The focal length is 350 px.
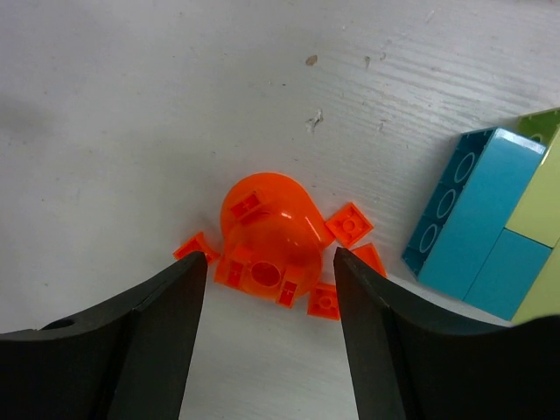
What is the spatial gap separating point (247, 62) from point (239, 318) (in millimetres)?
125

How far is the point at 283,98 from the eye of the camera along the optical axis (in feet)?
0.519

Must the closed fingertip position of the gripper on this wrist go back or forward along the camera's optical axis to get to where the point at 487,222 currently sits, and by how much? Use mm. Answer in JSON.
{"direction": "back", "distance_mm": 24}

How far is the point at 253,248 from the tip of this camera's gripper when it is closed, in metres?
0.008

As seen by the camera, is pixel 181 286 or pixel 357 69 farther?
pixel 357 69

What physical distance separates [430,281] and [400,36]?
104 mm

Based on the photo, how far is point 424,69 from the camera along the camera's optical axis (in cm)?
14.9

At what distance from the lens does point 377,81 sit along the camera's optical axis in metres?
0.152

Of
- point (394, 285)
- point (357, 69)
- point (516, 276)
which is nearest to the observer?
point (394, 285)

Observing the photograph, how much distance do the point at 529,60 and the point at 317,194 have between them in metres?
0.105

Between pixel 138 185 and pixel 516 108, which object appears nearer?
pixel 516 108

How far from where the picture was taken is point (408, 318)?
74 millimetres

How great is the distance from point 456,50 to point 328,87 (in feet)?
0.184

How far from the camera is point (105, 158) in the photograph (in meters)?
0.173

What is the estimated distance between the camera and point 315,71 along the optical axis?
0.155 meters

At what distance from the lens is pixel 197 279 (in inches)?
5.29

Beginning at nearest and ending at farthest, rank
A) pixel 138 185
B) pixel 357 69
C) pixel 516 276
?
1. pixel 516 276
2. pixel 357 69
3. pixel 138 185

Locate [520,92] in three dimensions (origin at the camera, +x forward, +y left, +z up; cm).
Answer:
(14.6, -10.2, 5.1)

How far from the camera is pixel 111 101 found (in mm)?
168

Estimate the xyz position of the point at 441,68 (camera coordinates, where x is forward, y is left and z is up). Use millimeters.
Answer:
(148, -69, 62)

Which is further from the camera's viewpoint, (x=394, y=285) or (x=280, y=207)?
(x=280, y=207)

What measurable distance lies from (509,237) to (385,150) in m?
0.061

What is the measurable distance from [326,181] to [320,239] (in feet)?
0.089

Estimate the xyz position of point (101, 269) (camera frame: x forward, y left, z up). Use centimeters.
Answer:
(18.3, 9.6, -3.1)

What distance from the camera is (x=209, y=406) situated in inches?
7.38

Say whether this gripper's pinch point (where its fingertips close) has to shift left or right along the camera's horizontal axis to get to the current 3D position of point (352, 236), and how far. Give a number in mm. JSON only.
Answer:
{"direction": "right", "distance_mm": 38}

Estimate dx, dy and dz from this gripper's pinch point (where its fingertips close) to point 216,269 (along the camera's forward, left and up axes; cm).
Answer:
(1.5, 2.6, -0.8)
